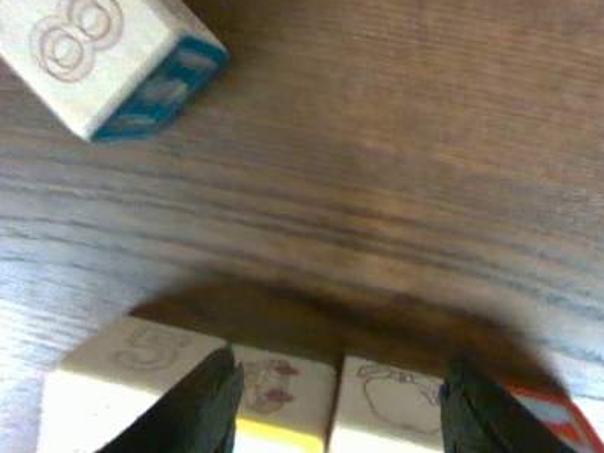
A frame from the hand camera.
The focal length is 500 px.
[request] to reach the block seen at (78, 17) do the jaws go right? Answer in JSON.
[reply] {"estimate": false}
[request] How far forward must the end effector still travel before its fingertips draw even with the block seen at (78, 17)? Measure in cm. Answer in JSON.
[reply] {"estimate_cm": 2}
